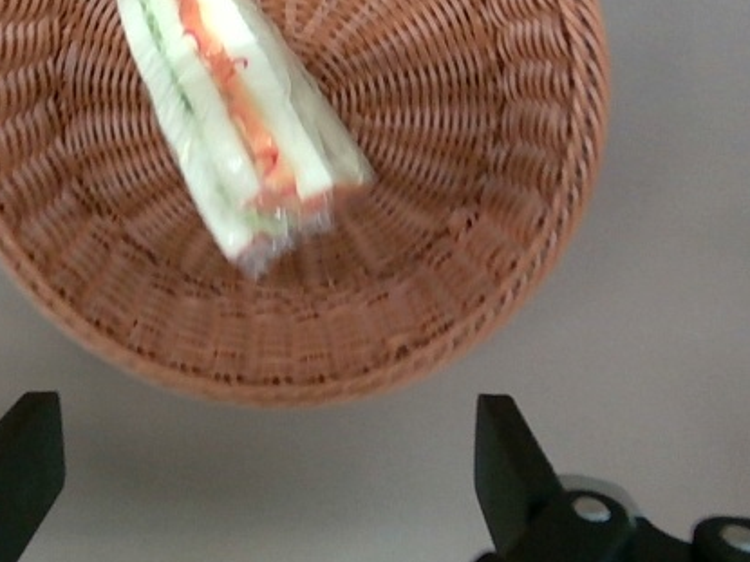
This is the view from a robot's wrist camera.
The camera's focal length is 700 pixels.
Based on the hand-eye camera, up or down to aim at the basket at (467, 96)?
up
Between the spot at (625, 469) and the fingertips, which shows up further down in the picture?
the spot at (625, 469)
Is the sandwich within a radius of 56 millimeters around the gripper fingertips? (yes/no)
no
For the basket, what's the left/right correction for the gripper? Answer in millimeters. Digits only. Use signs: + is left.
-82
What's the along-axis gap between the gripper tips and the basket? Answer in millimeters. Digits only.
193
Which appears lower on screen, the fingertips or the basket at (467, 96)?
the fingertips
